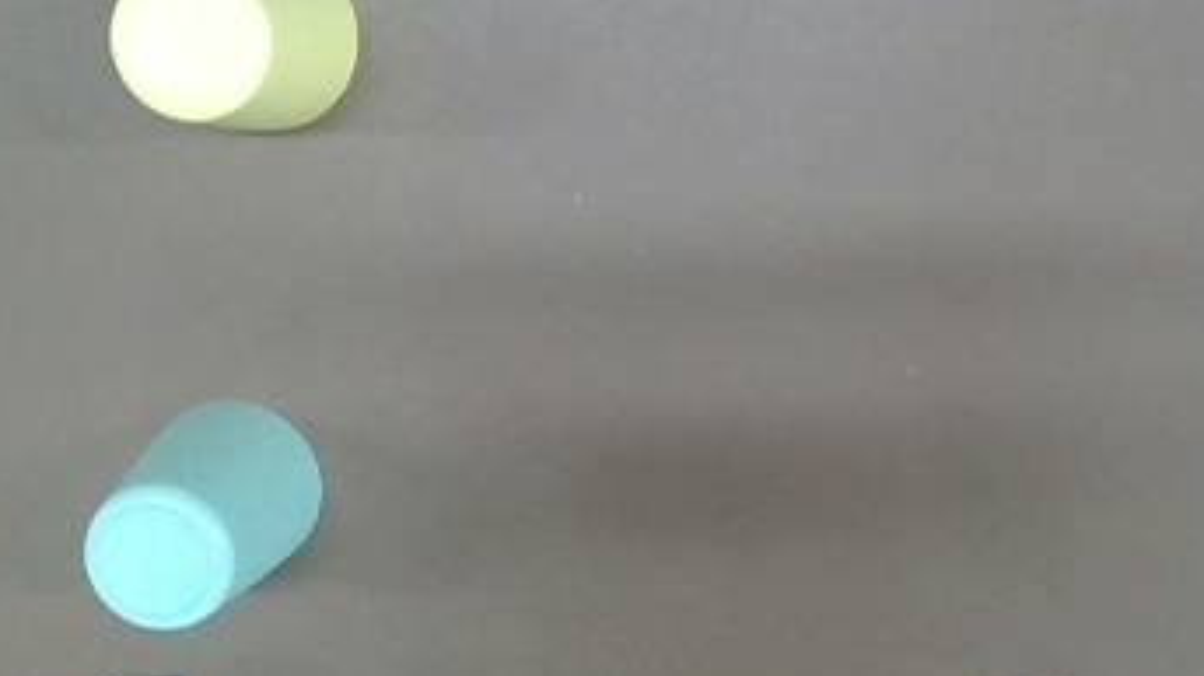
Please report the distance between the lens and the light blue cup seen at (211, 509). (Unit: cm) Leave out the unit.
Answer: 49.9
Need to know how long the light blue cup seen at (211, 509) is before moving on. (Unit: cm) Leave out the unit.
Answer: 9.8
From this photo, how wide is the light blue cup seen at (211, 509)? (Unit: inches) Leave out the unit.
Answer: 2.6
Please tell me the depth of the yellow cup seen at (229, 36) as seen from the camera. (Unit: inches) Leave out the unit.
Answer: 18.3
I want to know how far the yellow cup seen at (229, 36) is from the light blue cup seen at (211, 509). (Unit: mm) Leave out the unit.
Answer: 174
